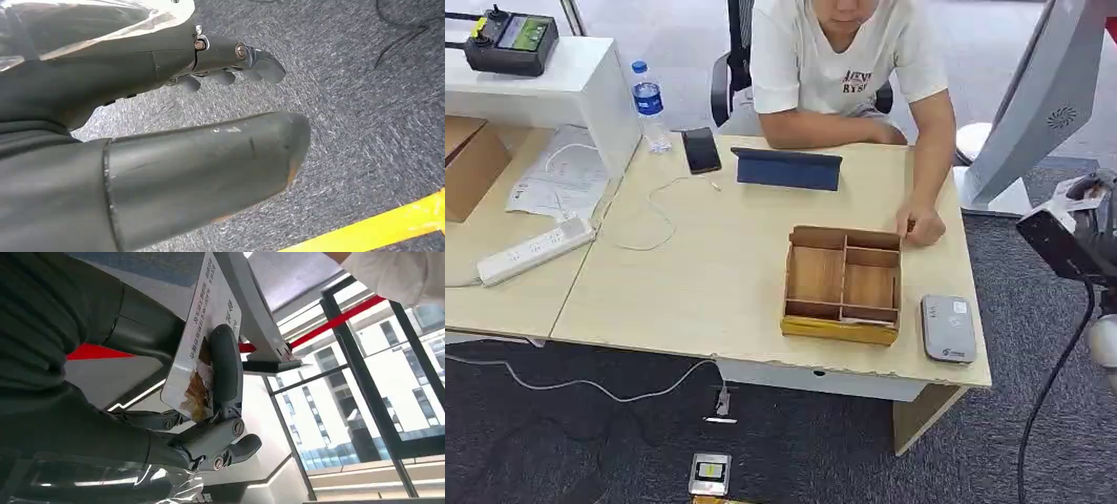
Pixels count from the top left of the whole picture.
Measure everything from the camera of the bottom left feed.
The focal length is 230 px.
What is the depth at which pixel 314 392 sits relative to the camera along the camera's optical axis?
3239 mm

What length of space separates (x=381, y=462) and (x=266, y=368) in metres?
2.71

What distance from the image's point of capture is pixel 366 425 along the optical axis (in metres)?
2.88

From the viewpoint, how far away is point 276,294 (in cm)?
284.2

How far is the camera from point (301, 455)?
134.17 inches

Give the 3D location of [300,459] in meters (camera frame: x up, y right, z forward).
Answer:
(-1.190, 1.161, 3.386)

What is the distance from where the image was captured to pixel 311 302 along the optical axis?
10.610ft

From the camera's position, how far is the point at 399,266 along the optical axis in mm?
522

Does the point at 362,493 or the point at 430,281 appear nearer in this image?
the point at 430,281

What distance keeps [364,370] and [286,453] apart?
60.43 inches

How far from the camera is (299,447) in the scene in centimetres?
341.7

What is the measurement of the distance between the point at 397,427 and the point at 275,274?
218.6 centimetres

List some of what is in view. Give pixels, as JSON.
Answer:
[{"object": "white printed card", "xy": [202, 338]}]

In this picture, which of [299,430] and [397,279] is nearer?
[397,279]

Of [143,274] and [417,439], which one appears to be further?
[417,439]

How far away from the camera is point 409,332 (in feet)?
7.89

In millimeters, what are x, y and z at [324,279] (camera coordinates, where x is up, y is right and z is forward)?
(1326, 1345, 2966)

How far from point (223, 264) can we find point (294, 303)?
8.003 ft
